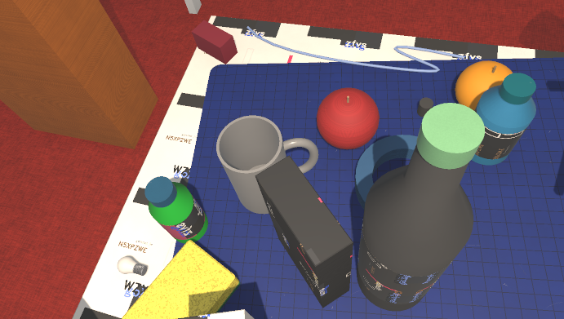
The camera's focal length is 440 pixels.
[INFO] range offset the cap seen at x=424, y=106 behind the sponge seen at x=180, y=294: 9 centimetres
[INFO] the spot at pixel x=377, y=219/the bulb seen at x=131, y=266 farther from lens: the bulb seen at x=131, y=266
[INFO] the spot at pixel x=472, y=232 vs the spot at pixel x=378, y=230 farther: the spot at pixel x=472, y=232
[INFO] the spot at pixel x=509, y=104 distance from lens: 45 centimetres
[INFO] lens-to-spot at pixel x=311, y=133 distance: 58 centimetres
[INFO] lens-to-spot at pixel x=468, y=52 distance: 62 centimetres
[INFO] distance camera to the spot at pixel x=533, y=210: 50 centimetres
